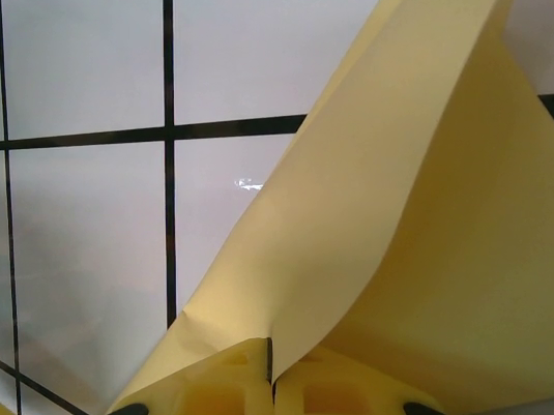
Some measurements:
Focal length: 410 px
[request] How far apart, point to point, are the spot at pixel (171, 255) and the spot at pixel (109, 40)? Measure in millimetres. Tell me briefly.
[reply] I get 69 millimeters.
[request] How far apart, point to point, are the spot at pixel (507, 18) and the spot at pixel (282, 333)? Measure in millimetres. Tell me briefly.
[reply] I get 72 millimeters.
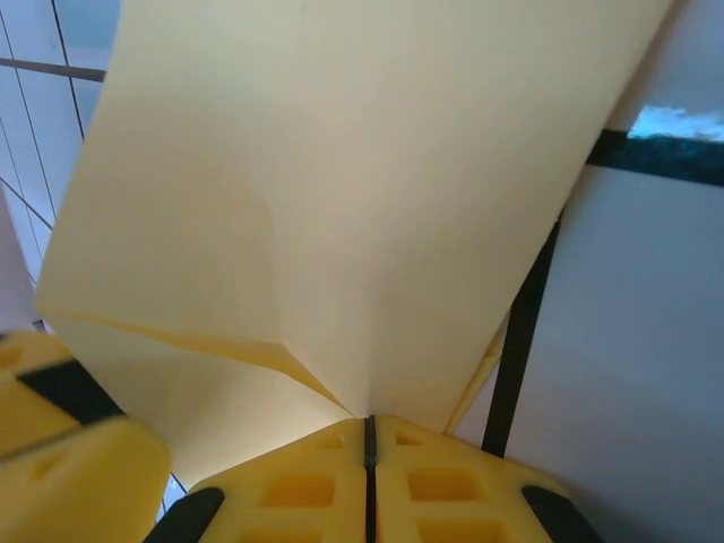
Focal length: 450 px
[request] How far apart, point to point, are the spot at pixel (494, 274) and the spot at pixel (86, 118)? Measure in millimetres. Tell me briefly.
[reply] I get 184 millimeters.
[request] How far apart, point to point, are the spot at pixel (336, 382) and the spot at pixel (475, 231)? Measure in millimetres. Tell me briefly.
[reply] I get 48 millimeters.
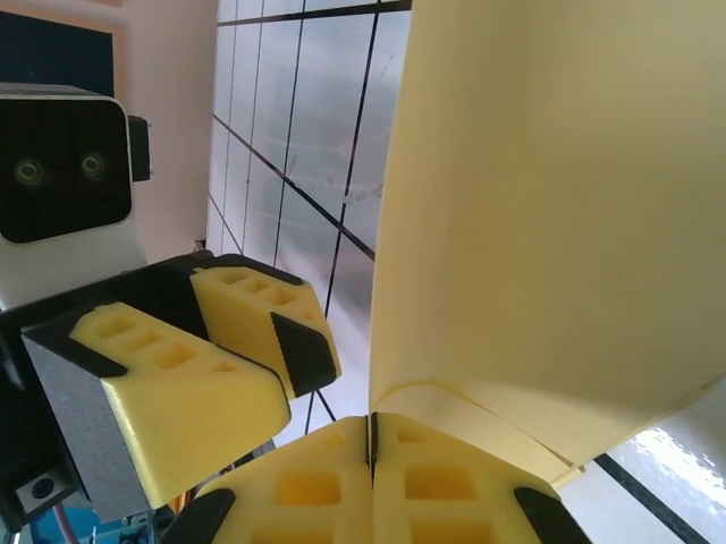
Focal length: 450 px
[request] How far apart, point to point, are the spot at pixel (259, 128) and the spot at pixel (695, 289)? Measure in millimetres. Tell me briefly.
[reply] I get 341 millimeters.
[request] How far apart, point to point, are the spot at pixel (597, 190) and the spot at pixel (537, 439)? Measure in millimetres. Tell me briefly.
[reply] I get 68 millimeters.
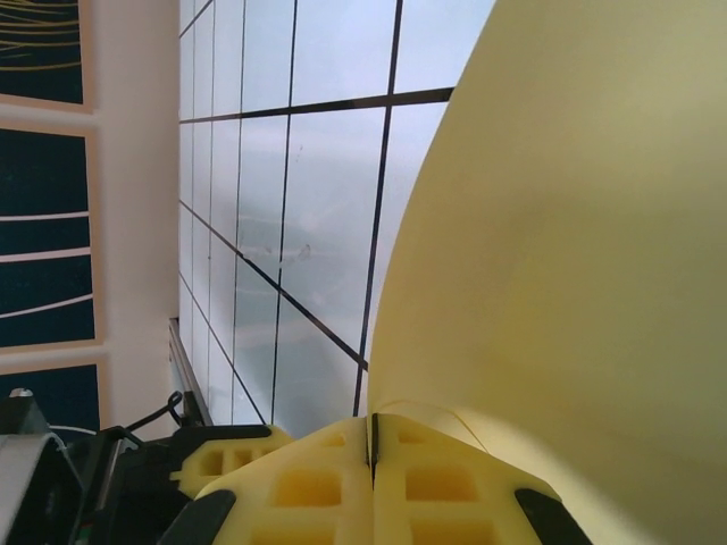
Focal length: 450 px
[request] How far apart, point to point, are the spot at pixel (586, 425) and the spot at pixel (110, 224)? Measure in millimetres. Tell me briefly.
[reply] I get 721 millimeters.
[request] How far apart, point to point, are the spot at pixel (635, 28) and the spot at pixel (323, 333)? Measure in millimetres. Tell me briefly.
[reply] I get 166 millimeters.
